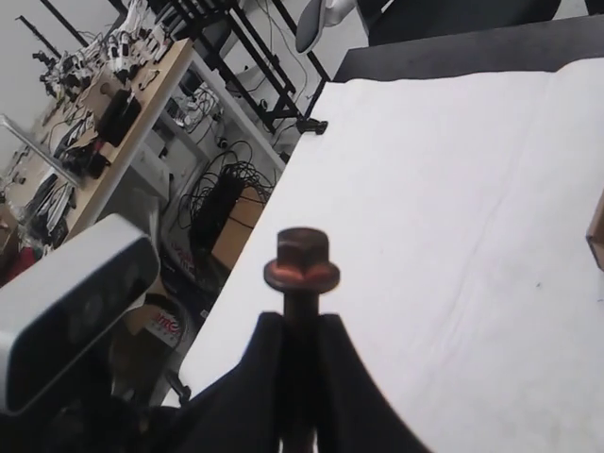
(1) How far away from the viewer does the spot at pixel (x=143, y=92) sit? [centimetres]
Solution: About 115.7 centimeters.
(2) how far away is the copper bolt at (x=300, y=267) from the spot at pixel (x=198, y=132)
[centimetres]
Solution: About 143.9 centimeters apart.
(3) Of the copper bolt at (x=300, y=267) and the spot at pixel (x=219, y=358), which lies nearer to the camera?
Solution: Should be the copper bolt at (x=300, y=267).
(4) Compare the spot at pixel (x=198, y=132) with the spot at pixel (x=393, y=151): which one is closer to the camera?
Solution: The spot at pixel (x=393, y=151) is closest.
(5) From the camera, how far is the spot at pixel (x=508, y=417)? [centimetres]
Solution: 33.8 centimeters from the camera.
